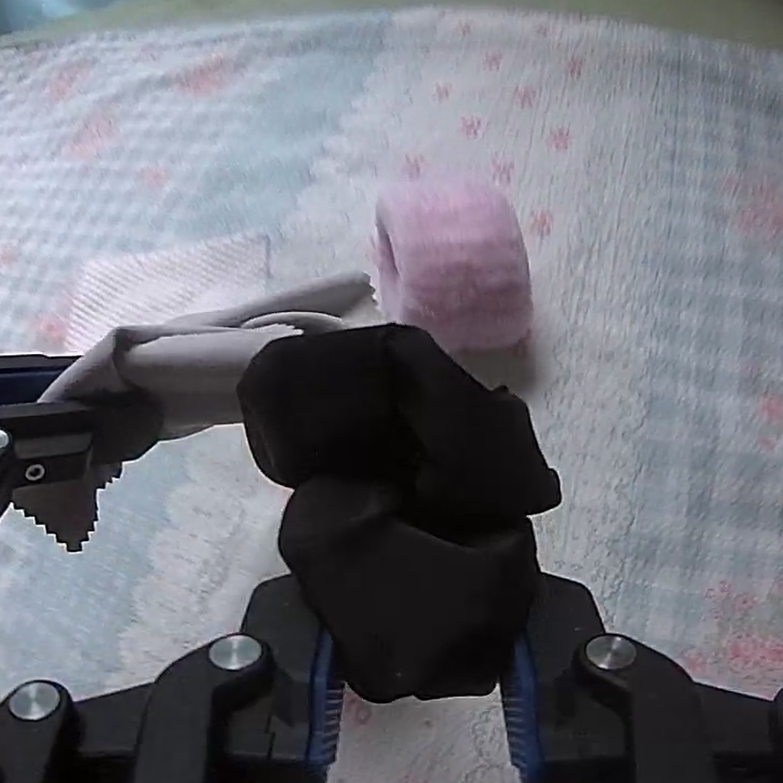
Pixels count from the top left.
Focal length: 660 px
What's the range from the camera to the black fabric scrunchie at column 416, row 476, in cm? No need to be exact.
10 cm
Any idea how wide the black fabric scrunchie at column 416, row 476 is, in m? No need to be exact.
0.04 m
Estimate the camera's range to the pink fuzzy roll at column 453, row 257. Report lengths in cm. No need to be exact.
23 cm
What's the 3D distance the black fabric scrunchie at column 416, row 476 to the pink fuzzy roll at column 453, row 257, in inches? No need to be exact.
6 in
